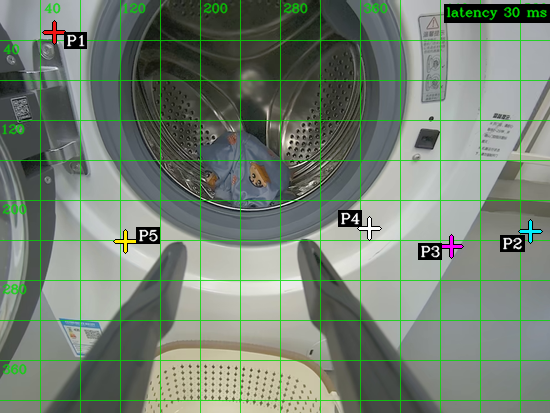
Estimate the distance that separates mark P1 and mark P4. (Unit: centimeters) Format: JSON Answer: {"value_cm": 39.3}
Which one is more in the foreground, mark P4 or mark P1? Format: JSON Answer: {"value": "mark P1"}
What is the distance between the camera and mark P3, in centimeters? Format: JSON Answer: {"value_cm": 37.9}
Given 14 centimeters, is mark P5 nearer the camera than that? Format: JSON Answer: {"value": false}
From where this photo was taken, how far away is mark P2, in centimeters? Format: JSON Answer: {"value_cm": 109.6}
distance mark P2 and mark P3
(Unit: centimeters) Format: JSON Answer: {"value_cm": 101.6}
